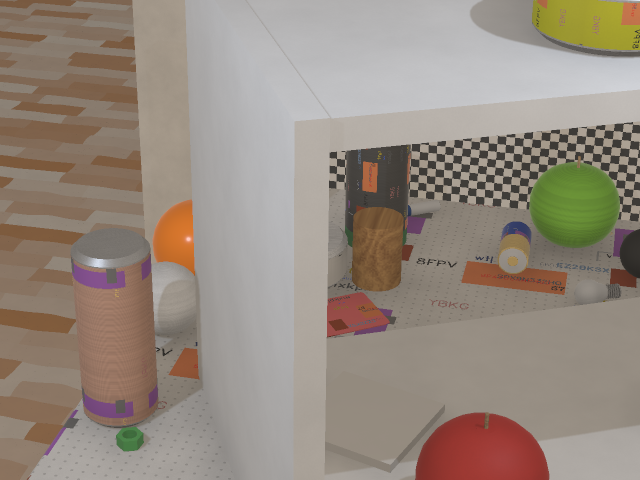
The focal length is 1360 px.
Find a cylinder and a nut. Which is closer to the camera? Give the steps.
Cylinder: at (377, 248), depth ≈ 110.8 cm
Nut: at (129, 439), depth ≈ 92.5 cm
Depths: 92.5 < 110.8
Closer to the camera: nut
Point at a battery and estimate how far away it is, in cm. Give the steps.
Location: (514, 247)
Opposite edges: (500, 245), (529, 250)
Size in pixels = √((529 − 500)² + (250 − 245)²) = 29 px
Physical size ≈ 2.4 cm
Distance from the camera = focal length × physical size ÷ size in pixels = 1360 × 2.4 ÷ 29 = 112.6 cm
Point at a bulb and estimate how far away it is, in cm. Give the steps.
Location: (595, 292)
Opposite edges: (574, 293), (620, 287)
Size in pixels = √((620 − 574)² + (293 − 287)²) = 46 px
Physical size ≈ 3.9 cm
Distance from the camera = focal length × physical size ÷ size in pixels = 1360 × 3.9 ÷ 46 = 115.3 cm
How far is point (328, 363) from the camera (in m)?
1.00
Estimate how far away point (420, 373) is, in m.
0.99
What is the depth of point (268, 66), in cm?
68.2
